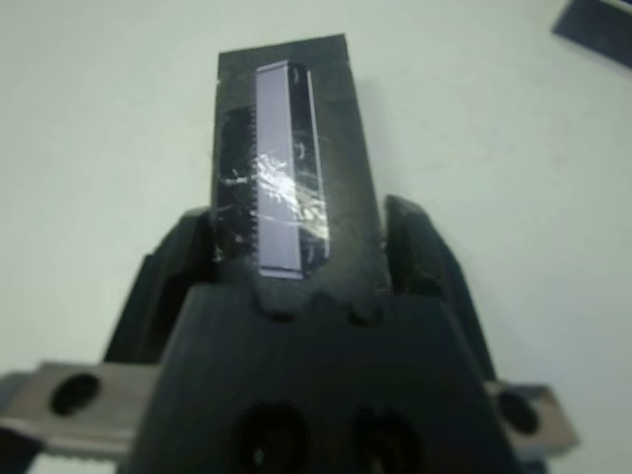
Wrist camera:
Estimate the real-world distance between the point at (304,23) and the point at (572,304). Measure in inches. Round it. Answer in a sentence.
A straight line from the point at (304,23) to the point at (572,304) would be 7 in long.

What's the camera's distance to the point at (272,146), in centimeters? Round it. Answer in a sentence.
Measured from the camera, the point at (272,146) is 10 cm away.

